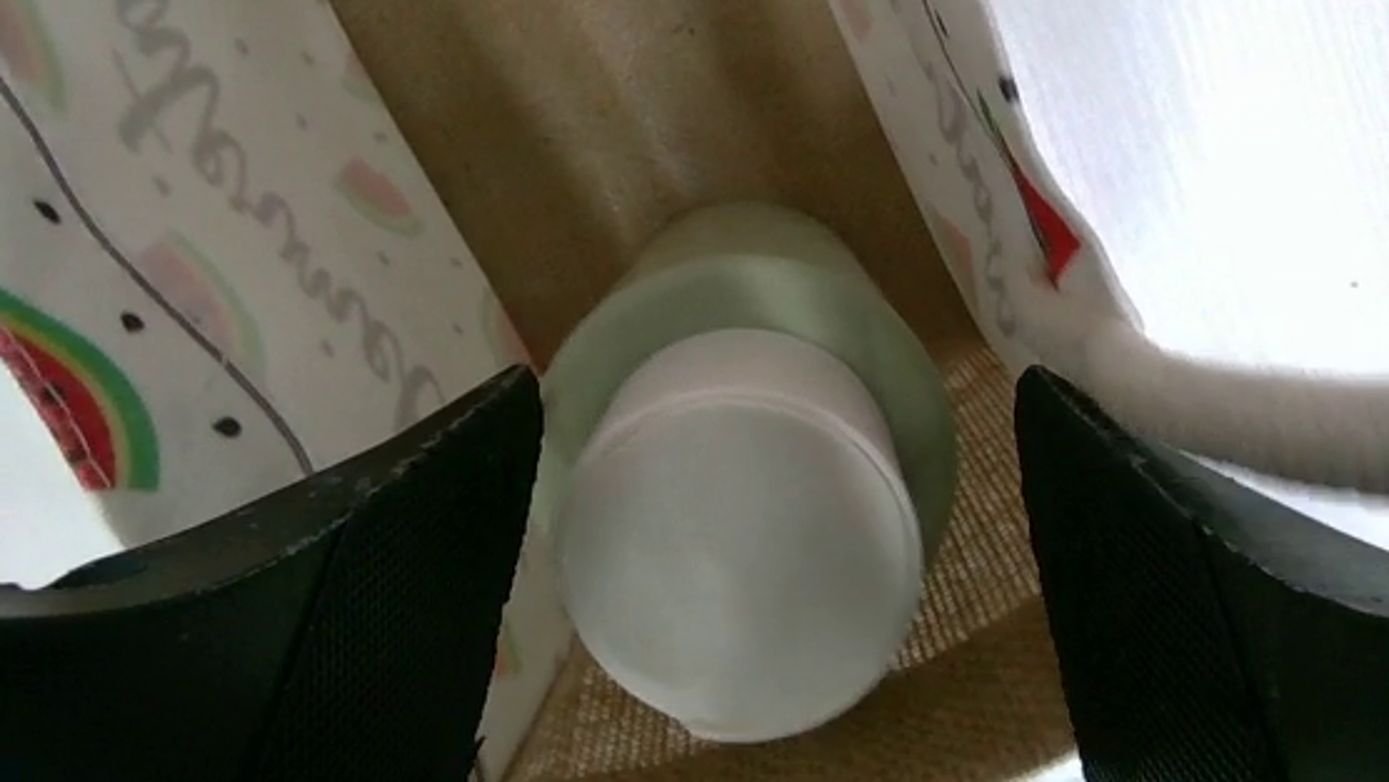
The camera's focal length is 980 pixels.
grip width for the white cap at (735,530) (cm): 4
